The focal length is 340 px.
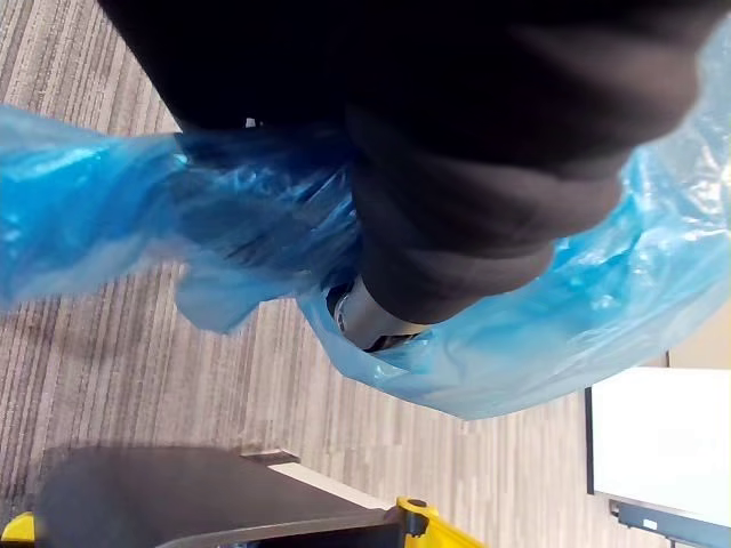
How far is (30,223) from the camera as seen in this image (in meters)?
0.096

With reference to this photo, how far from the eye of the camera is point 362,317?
10.9cm

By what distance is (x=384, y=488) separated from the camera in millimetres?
862

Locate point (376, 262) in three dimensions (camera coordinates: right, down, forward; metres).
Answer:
(0.000, -0.005, 0.079)

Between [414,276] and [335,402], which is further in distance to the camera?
[335,402]

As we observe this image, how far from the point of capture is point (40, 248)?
10.2 cm

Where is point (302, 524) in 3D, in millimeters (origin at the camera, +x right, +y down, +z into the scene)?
(-61, 202, 292)

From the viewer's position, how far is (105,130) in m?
0.506

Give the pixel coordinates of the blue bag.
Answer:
(560, 309)

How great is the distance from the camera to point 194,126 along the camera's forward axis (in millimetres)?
92

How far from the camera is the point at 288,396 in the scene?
691mm

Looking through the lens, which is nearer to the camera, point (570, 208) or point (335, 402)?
point (570, 208)

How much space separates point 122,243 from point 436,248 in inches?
4.14

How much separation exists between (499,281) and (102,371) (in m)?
0.597

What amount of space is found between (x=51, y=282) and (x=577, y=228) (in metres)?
0.158

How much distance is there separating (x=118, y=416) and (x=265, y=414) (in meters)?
0.232

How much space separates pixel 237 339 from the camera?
62.4 cm

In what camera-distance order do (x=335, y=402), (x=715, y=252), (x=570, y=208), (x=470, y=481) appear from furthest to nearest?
(x=470, y=481)
(x=335, y=402)
(x=715, y=252)
(x=570, y=208)
